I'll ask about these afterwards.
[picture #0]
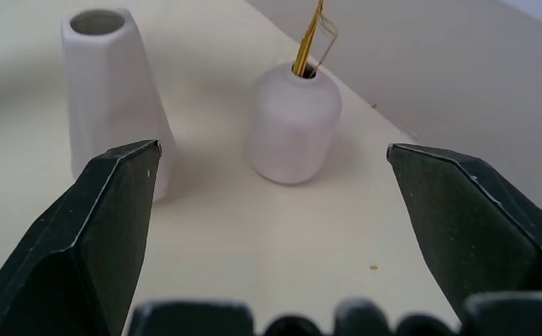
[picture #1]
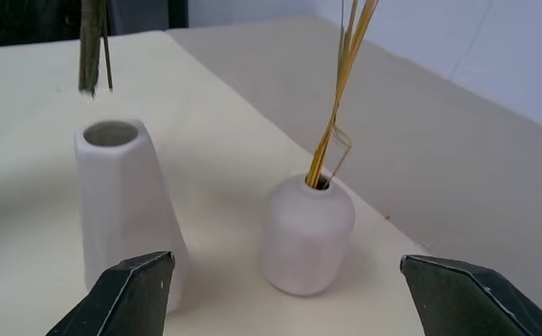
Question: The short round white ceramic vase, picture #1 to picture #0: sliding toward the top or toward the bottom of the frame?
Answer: toward the top

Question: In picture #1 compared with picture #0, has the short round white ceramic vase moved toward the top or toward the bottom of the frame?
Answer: toward the bottom

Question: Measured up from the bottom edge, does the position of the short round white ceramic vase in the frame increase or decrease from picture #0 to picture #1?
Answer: decrease

